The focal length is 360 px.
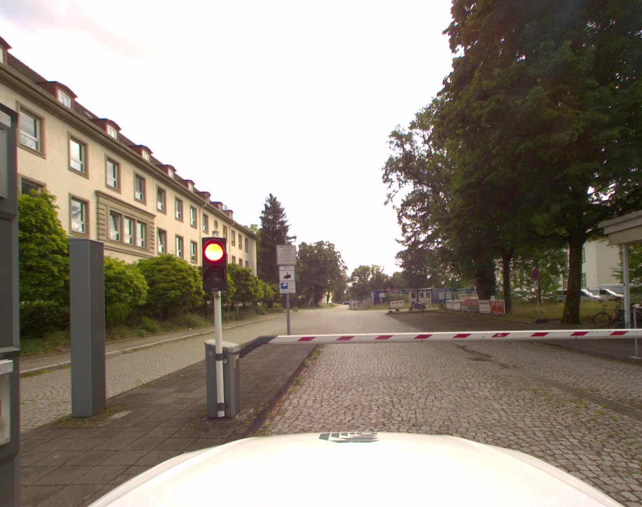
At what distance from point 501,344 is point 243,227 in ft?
141

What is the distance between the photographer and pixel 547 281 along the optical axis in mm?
38160

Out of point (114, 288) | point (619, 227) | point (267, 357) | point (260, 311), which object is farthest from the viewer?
point (260, 311)

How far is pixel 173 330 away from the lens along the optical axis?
67.6 feet

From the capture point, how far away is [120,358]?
11.9 meters

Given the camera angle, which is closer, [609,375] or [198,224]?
[609,375]

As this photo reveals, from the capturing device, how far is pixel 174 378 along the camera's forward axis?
6.52 meters

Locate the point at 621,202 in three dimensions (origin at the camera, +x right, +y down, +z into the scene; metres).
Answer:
(12.54, -2.09, 14.36)

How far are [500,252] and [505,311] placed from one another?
4576 mm

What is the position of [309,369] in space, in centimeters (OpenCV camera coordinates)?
(-26, 261, 784)

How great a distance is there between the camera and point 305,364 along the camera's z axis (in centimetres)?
840

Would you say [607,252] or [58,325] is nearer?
[58,325]

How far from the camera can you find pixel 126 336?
16751 millimetres

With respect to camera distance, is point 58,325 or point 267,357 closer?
point 267,357

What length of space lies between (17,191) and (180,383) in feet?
17.4

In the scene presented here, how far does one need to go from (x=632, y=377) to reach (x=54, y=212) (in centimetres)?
1626

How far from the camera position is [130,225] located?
87.9 feet

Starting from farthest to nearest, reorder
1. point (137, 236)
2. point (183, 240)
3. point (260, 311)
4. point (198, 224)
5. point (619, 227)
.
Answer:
point (260, 311) > point (198, 224) > point (183, 240) > point (137, 236) > point (619, 227)

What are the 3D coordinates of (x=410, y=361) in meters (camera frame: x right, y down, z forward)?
(2.32, 2.75, 8.80)

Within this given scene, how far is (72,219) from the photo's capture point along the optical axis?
21620 millimetres

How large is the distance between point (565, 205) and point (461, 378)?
10026 mm

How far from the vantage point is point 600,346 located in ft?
29.8

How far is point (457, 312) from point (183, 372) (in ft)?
97.7
